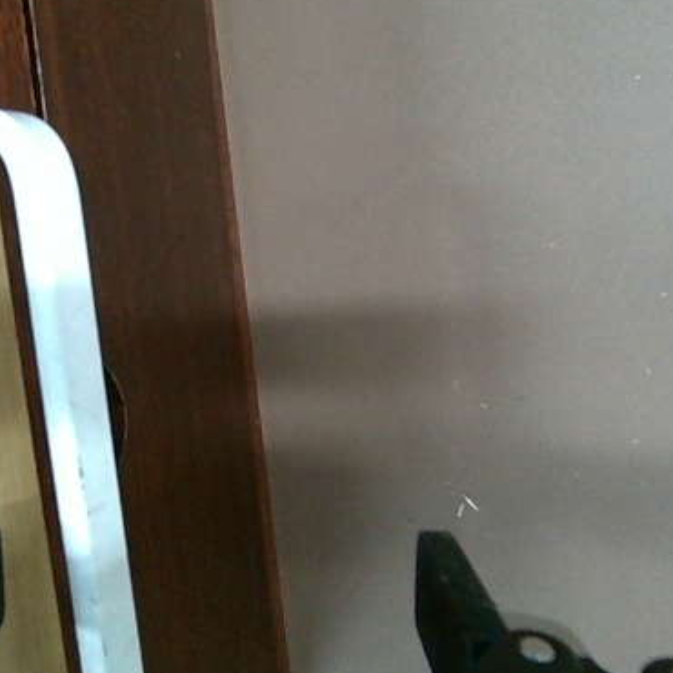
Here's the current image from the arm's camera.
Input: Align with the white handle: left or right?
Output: Left.
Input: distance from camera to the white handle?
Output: I'd say 14.2cm.
